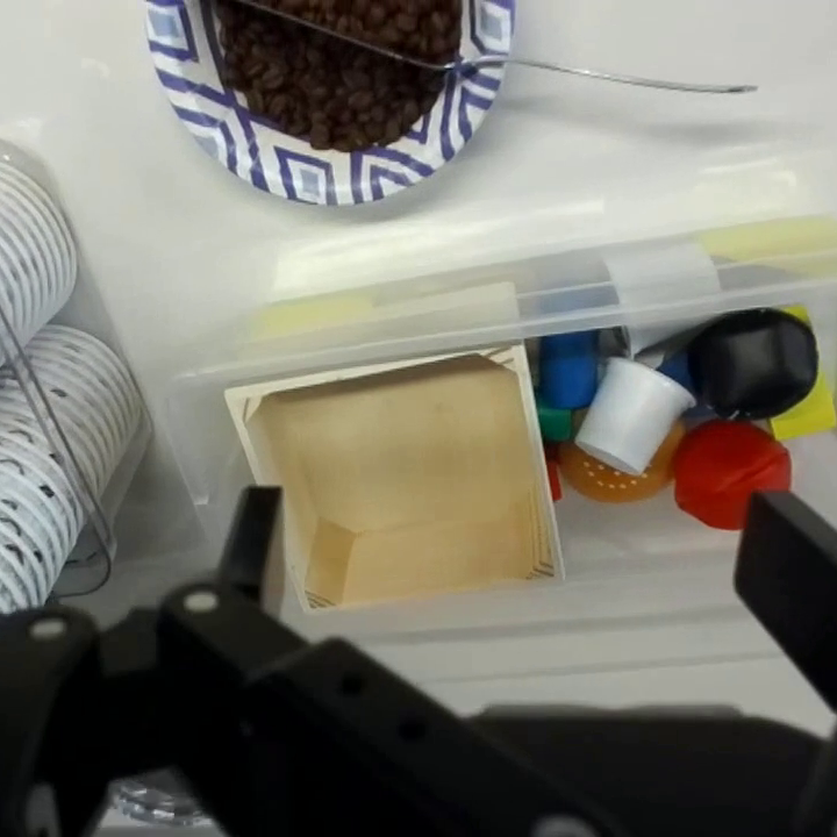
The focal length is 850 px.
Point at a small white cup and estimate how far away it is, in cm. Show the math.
Position in the image: (644, 399)
Edge pixels: (610, 465), (657, 371)
Apparent size = √((657 - 610)² + (465 - 371)²) = 105 px
True size ≈ 5.2 cm
Depth = focal length · true size / apparent size = 850 · 5.2 / 105 = 42.1 cm
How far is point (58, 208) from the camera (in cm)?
42.9
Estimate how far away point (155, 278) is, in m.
0.451
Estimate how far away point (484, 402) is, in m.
0.424
